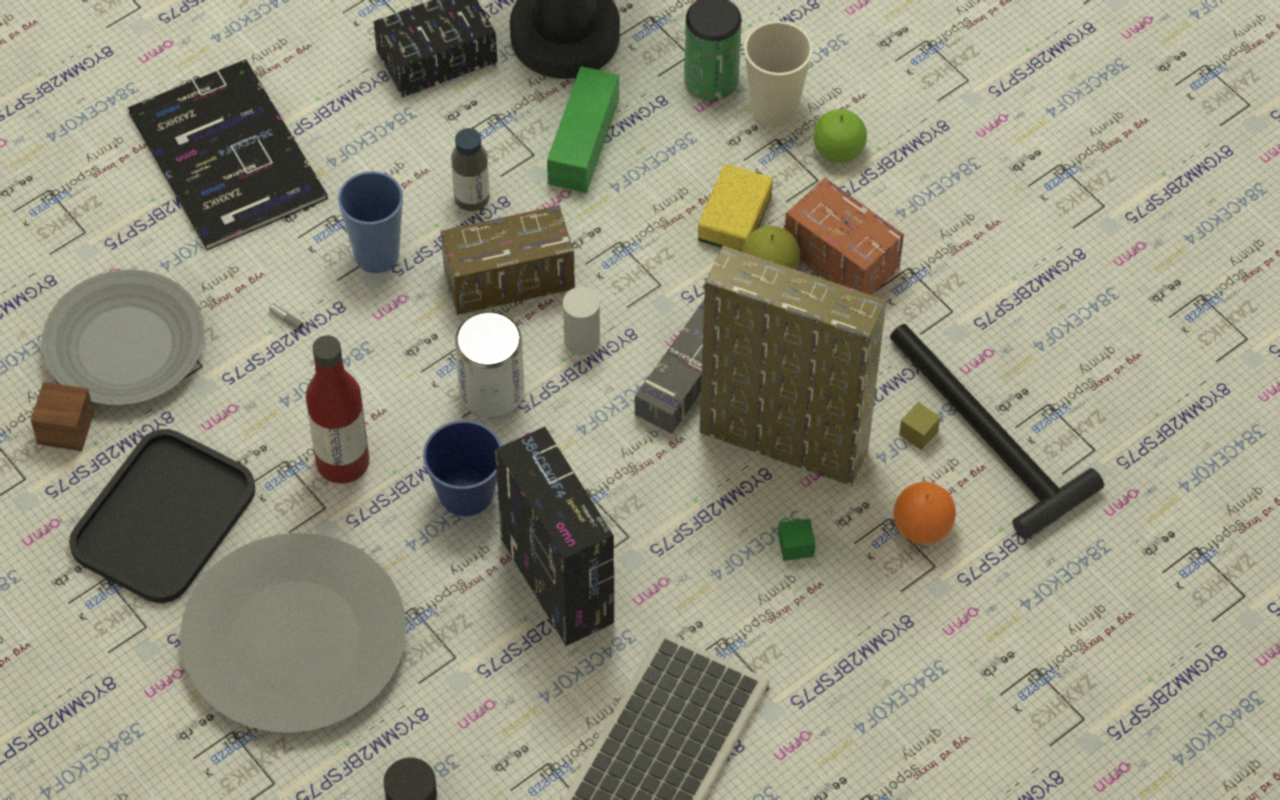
The distance from the camera to point x=34, y=449 is 3.6 m.
The z-distance from the camera to the box near x=789, y=364 is 3.4 m.
In camera coordinates, the cup near x=462, y=466 has a depth of 3.6 m.
Measured in 3D, the distance from the box near x=789, y=364 to the block near x=583, y=129 is 0.5 m.
The camera sees the block near x=583, y=129 at a depth of 3.8 m.
A straight line from the battery near x=286, y=316 to the cup near x=462, y=466 would be 0.3 m long.
Relative to the camera, point x=563, y=313 sits at a depth of 3.6 m.
The real-world distance between point x=790, y=69 and point x=910, y=696 is approximately 0.8 m.
